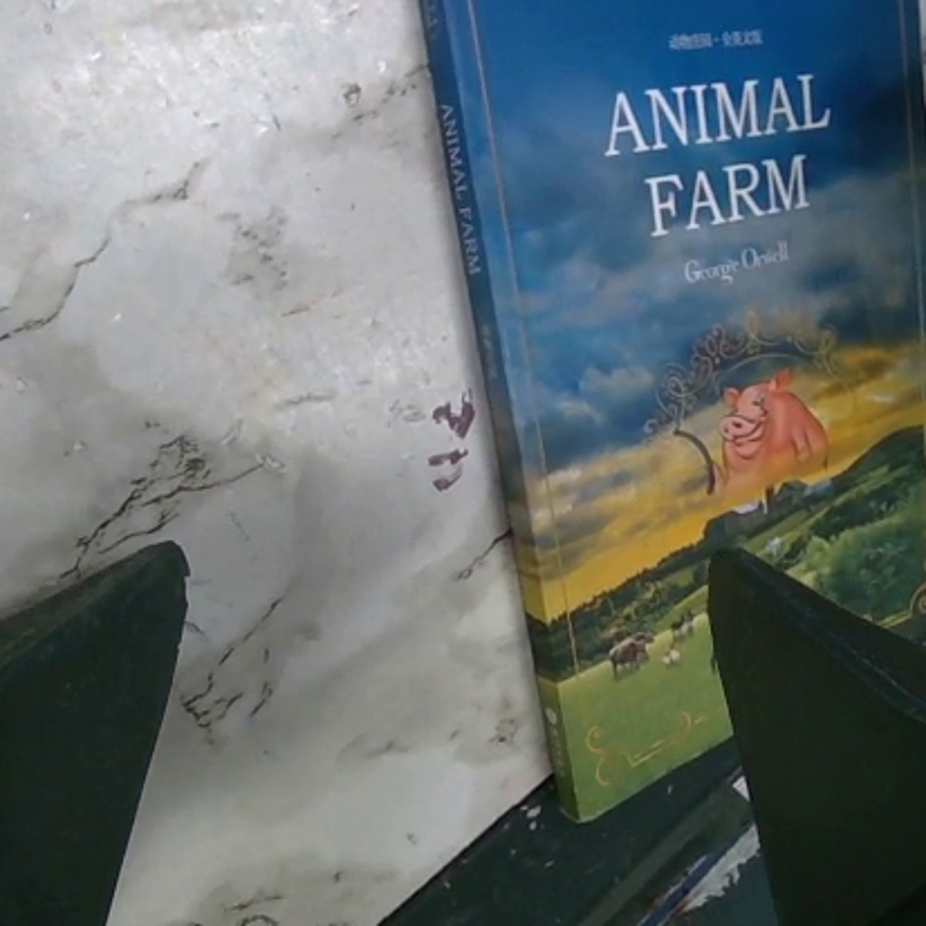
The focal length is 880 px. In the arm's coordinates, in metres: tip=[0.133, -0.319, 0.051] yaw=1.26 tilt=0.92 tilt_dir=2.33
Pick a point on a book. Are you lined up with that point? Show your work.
Book: at (680, 97)
Going straight down, the gripper lands at: (352, 532)
Gap right in the picture ≈ 0.074 m
Gap up in the picture ≈ 0.095 m
Picture right, in the arm's axes = (cos(yaw), sin(yaw)) = (cos(1.26), sin(1.26)) = (0.306, 0.952)
Picture up, in the arm's axes = (-sin(yaw), cos(yaw)) = (-0.952, 0.306)
Move = gap right × picture right + gap up × picture up = 0.074 × (0.306, 0.952) + 0.095 × (-0.952, 0.306) = (-0.068, 0.100) m
Target = tip + move = (0.133, -0.319) + (-0.068, 0.100) = (0.065, -0.219) m
Distance to move = √((-0.068)² + 0.100²) = 0.121 m
Lined up (within 0.02 m)? 0.121 ≥ 0.02, so no
